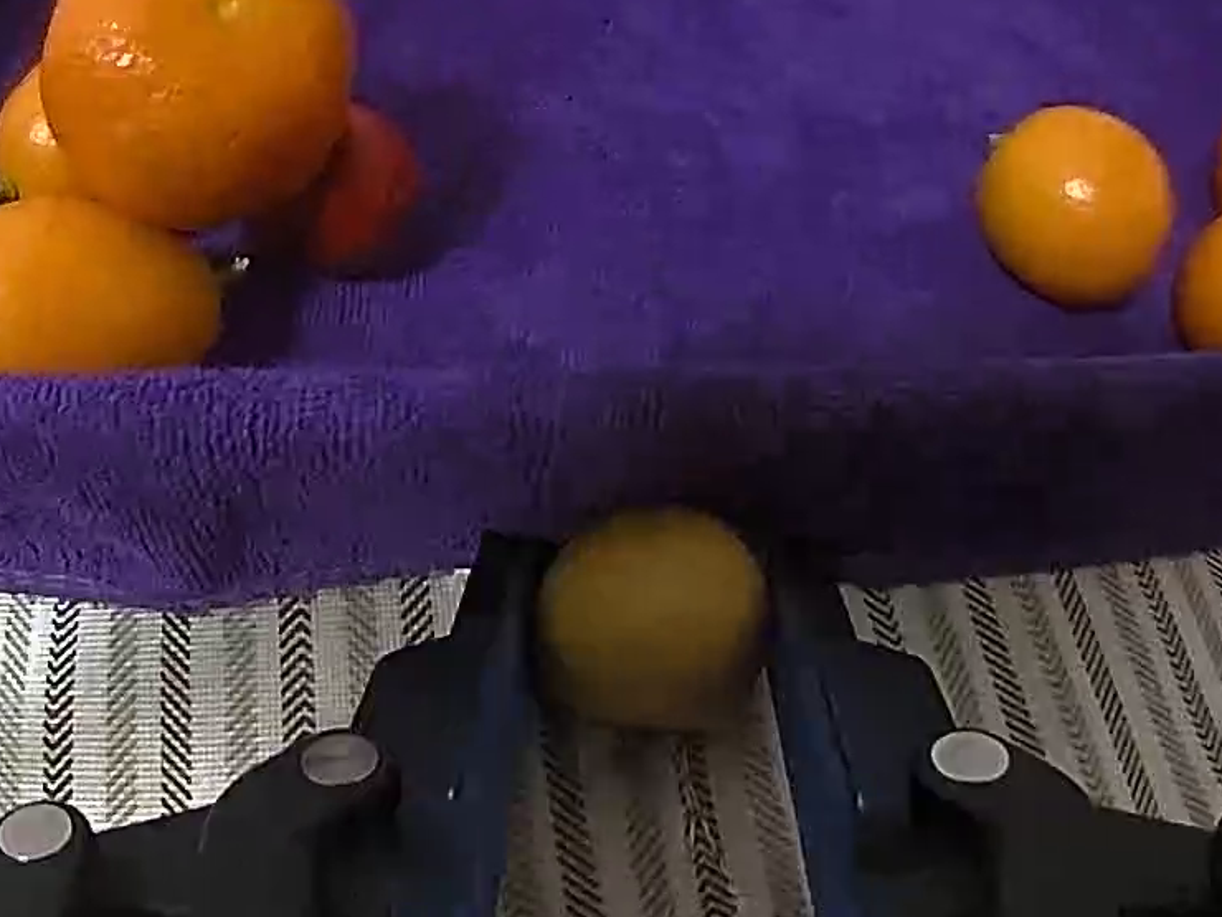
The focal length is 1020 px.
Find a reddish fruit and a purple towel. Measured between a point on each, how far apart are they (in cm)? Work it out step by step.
Reddish fruit: at (370, 195), depth: about 14.0 cm
Purple towel: at (601, 88), depth: about 18.7 cm
Gap in the image plane: about 4.0 cm
Depth gap = 18.7 - 14.0 = 4.7 cm
Total distance = sqrt(gap in the image plane^2 + depth gap^2) = sqrt(4.0^2 + 4.7^2) = 6.2 cm
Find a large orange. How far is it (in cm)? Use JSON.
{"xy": [197, 71], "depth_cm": 10.8}
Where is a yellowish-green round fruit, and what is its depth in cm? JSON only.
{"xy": [654, 617], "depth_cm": 10.4}
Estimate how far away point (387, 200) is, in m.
0.142
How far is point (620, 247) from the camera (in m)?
0.162
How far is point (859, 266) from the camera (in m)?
0.168
